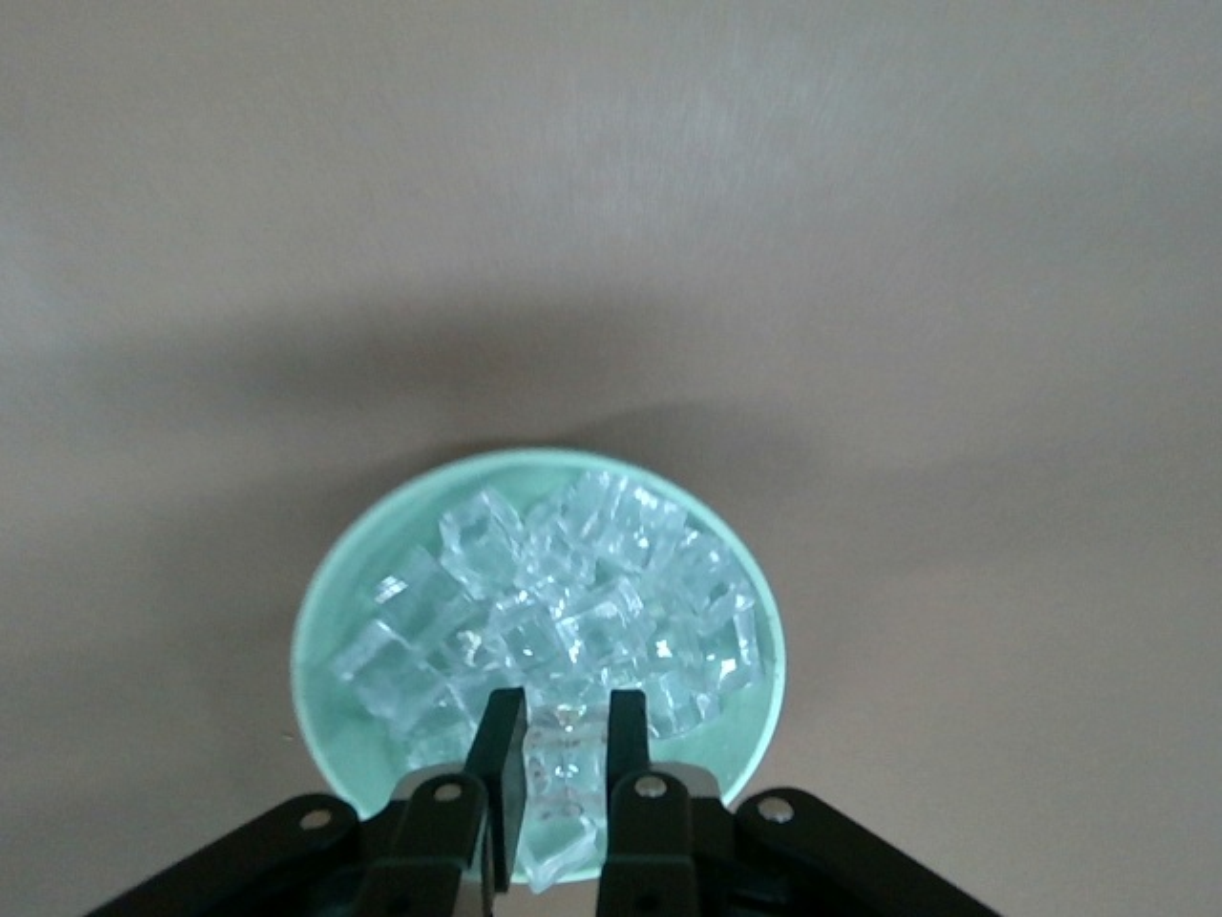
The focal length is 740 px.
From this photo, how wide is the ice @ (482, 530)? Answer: Looks like 24 millimeters.
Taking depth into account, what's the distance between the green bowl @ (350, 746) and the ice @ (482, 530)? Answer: Estimated: 73 millimeters.
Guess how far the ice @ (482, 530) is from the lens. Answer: Roughly 208 millimeters.
